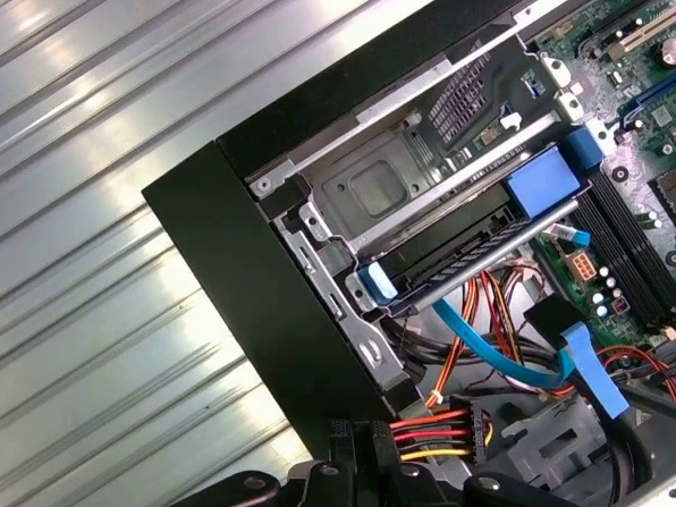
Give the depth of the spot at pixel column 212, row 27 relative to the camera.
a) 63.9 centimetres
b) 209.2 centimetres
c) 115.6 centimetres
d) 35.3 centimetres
d

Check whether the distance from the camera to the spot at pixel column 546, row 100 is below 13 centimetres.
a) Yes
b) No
b

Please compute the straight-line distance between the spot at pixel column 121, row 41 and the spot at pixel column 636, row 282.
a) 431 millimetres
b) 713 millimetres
a

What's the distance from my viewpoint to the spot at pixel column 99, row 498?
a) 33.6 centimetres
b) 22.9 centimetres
a

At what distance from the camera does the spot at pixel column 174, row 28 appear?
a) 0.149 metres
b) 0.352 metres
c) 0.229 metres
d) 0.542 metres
b

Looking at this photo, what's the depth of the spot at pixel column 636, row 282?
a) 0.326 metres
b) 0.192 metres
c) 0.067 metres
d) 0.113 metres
a

